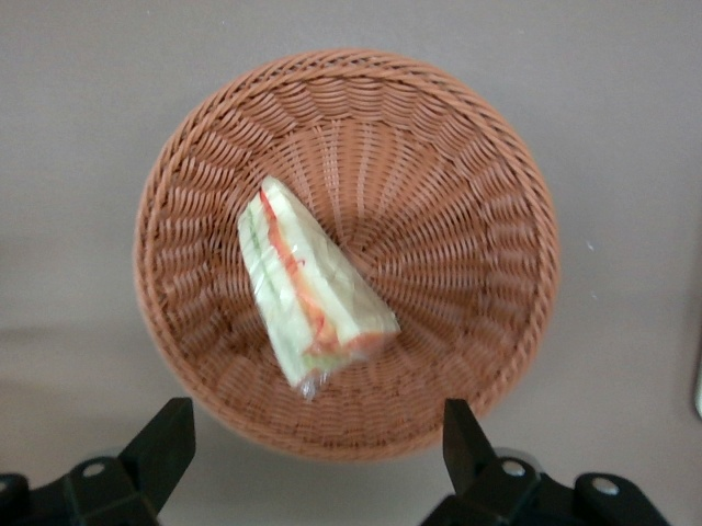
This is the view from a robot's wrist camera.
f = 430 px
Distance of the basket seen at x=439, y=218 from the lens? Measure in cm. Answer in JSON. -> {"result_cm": 32.2}
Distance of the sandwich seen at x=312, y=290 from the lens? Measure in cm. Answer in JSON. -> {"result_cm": 24.3}
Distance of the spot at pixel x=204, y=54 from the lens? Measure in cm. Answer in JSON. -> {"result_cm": 30.9}
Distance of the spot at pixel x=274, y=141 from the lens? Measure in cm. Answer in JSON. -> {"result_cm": 31.3}
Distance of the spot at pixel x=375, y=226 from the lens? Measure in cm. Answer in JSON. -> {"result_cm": 32.4}
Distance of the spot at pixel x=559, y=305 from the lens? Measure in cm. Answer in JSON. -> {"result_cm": 35.4}
